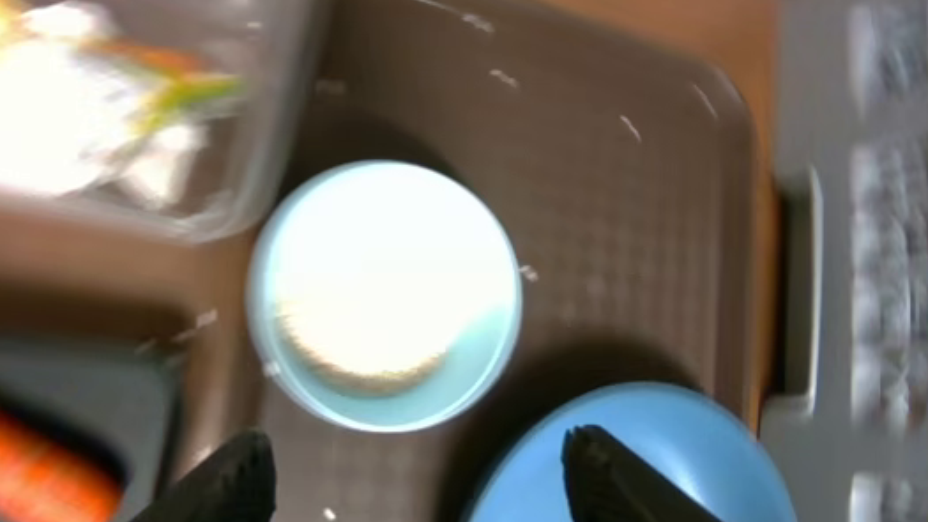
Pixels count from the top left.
Prompt: How far in front of the tool tip does the light-blue cup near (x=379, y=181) sit along the gripper's axis, ignoring sideways offset, in cm? A rough figure will do.
Response: About 18 cm.

Prompt: What is the remaining forward travel for the fingers to reach the blue plate near (x=686, y=436), in cm? A rough figure will do.
Response: About 18 cm.

Prompt: lateral delta fingertips to the blue plate near (x=686, y=436)
I need it in cm. A rough figure will do.
Response: Right: 15 cm.

Prompt: Is the light-blue cup found on the right side of the jaws from the camera's view? (Y/N)
Response: N.

